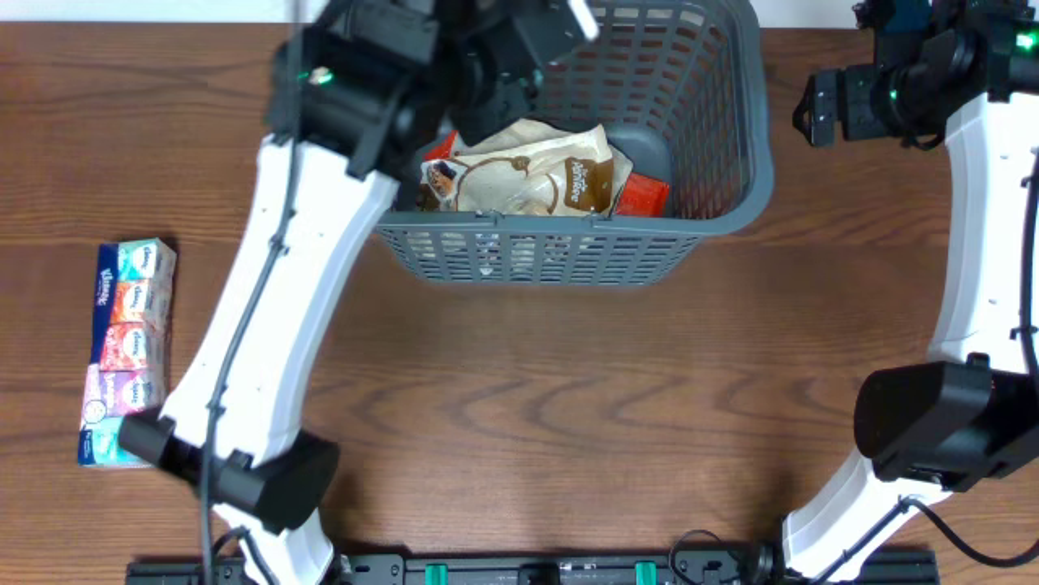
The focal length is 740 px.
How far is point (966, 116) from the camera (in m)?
0.49
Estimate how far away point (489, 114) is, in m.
0.56
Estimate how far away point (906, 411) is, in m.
0.48
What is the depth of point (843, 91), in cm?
66.1
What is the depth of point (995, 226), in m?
0.46
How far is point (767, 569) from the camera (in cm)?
70.8
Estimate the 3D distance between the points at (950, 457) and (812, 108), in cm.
33.6
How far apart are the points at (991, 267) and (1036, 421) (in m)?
0.11
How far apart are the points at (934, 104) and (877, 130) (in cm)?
9.4
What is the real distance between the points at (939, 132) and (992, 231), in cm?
24.0
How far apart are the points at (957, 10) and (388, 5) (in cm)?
42.5
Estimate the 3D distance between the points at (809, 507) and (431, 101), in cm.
50.3
